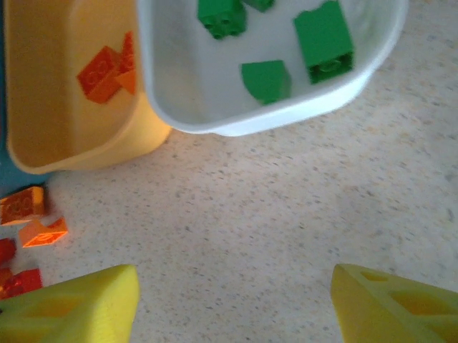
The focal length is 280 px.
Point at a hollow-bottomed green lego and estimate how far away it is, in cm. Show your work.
Location: (322, 28)
Edge pixels: (301, 49), (349, 32)
Size in pixels = √((349 − 301)² + (49 − 32)²) = 51 px
Real size ≈ 3.1 cm
Depth = focal length × real size / size in pixels = 280 × 3.1 / 51 = 17.0 cm
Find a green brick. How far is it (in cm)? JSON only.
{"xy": [266, 78], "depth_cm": 19.5}
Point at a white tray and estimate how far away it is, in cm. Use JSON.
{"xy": [196, 91], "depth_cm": 24.6}
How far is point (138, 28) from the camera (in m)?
0.21
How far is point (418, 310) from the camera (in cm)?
7.1
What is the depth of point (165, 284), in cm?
25.0
